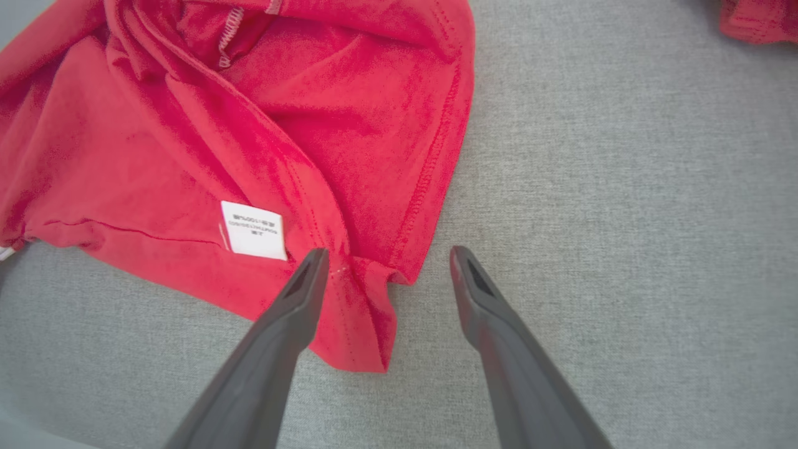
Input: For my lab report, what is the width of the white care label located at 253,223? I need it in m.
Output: 0.027 meters
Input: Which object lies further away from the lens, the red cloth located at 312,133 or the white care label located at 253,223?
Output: the red cloth
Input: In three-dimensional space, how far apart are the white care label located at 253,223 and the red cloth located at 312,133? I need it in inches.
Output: 2.5 inches
